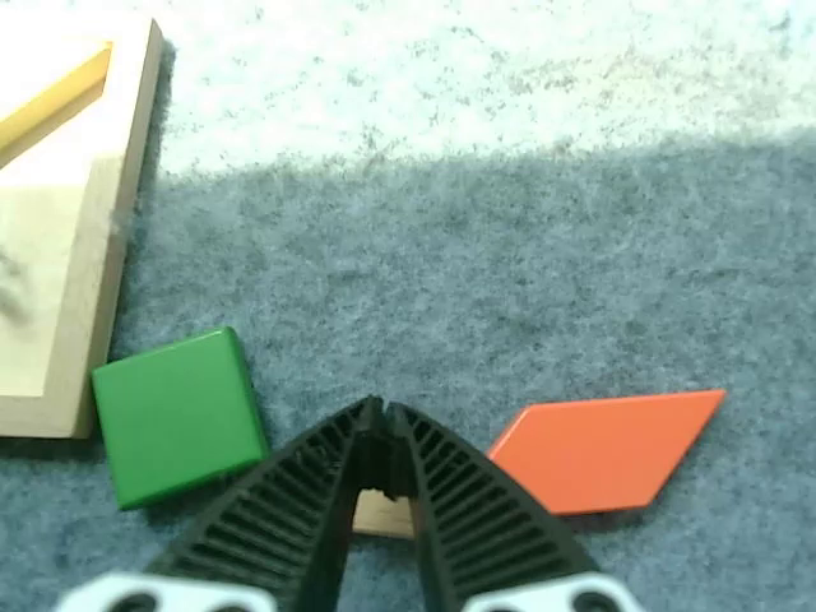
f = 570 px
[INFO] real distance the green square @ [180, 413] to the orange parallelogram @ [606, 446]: 10.0 cm
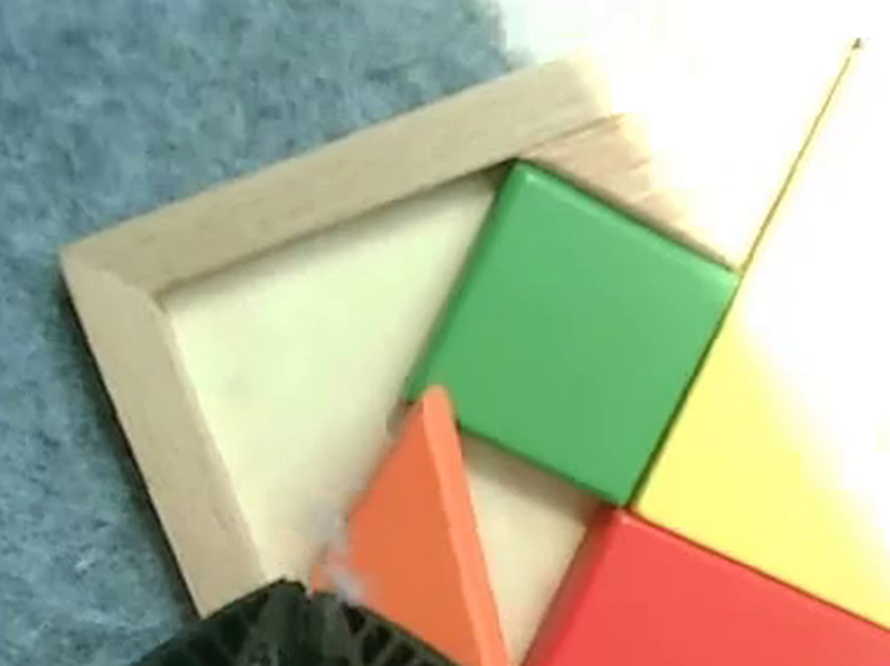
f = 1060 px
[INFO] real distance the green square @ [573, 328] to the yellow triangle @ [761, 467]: 3.4 cm
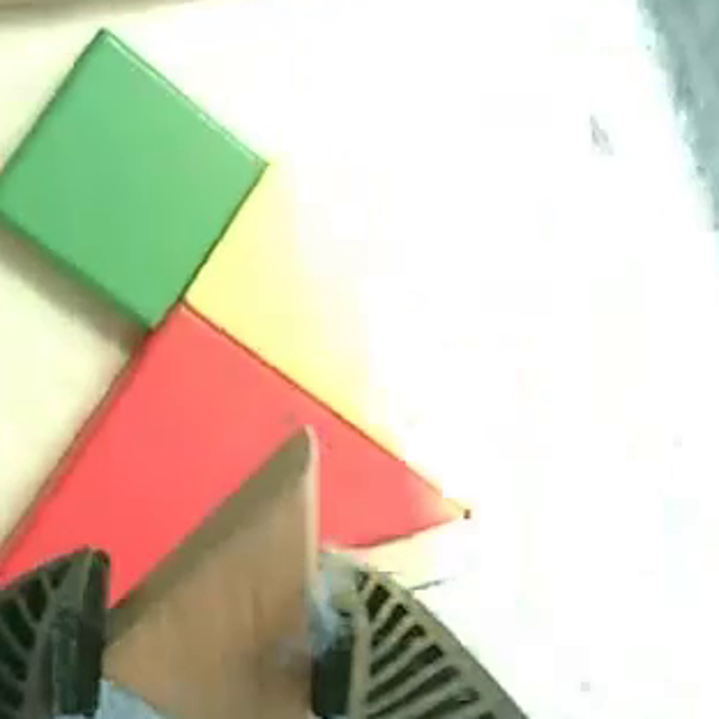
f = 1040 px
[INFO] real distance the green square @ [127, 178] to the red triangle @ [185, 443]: 4.6 cm
